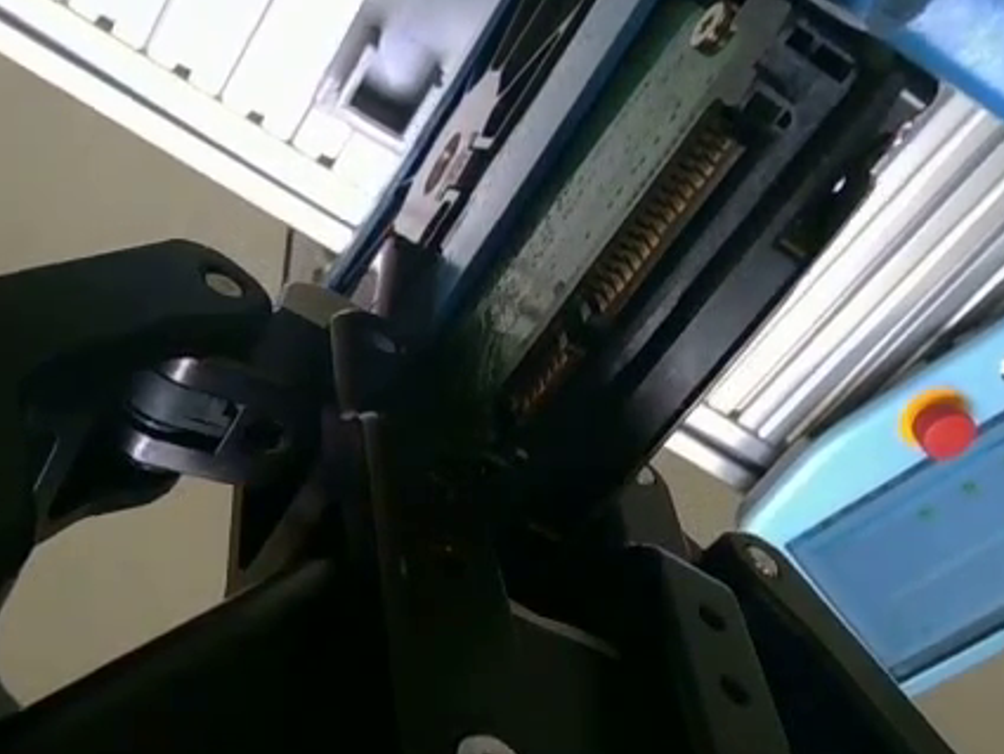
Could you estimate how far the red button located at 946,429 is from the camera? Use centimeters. The red button located at 946,429 appears at a camera distance of 48.5 cm.
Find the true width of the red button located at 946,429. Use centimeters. The span of the red button located at 946,429 from edge to edge is 3.0 cm.
